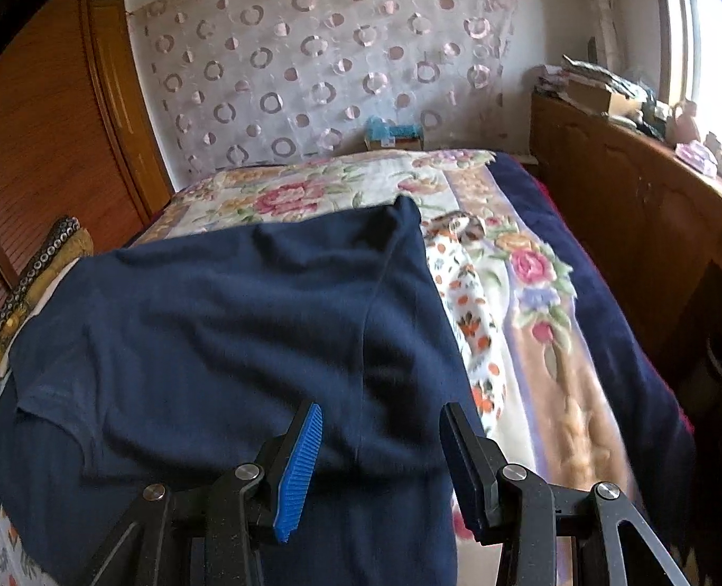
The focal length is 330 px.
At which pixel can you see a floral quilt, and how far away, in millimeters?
[531,296], 600 millimeters

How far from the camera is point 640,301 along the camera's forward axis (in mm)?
983

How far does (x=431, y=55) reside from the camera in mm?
1505

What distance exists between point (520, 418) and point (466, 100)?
6.117 feet

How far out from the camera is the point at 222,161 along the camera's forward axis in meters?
1.965

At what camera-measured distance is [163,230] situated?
110.1 cm

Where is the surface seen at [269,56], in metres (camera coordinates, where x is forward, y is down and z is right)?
(1.516, -1.380, -0.538)

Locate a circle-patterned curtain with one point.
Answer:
(320, 74)

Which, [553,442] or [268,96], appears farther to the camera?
[268,96]

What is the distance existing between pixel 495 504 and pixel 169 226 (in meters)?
1.343

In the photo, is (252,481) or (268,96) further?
(268,96)

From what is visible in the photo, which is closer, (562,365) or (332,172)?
(562,365)

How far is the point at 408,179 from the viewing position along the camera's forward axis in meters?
1.126

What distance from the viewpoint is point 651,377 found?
0.396 metres

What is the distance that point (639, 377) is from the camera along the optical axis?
0.408 metres

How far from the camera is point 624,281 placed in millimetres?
1084

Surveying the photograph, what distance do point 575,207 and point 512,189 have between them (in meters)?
0.699

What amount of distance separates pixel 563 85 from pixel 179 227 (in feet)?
6.280

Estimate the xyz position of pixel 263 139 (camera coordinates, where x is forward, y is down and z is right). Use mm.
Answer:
(1877, -974, -613)

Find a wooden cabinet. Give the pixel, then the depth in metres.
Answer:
(647, 222), 0.890 metres
